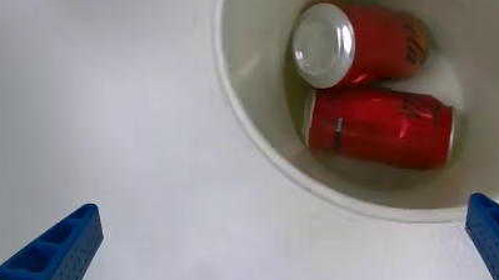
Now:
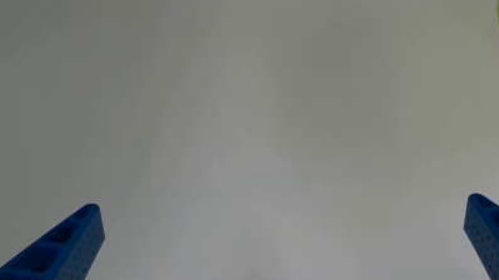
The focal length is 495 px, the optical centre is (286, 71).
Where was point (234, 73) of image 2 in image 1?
[106, 265]
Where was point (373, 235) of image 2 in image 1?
out of view
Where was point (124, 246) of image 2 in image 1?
out of view
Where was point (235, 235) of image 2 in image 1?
out of view
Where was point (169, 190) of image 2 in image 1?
out of view
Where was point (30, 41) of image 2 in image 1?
out of view
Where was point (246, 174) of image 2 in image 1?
out of view
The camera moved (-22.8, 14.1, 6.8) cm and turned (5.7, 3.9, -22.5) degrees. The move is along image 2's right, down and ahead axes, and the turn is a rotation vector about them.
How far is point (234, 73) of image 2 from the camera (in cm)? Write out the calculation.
Same point in image 1: (106, 265)
Lens distortion: small
Without the rotation = (106, 265) rotated by (-5.7, -3.9, 22.5) degrees = (-16, 232)
Parallax in x = -16 - 234 = -250 px
Pixels from centre = -16 - 286 = -302 px
Depth = (focal length · move right - pixels from centre · move ahead) / parallax = (495 · (-22.8) - (-302) · 6.8) / (-250) = (-11286 - (-2053.6)) / (-250) = -9232.4 / (-250) = 36.9 cm
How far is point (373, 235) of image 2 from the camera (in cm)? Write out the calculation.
Same point in image 1: out of view, so can't triangulate
Depth by eye ≈ 32.8 cm
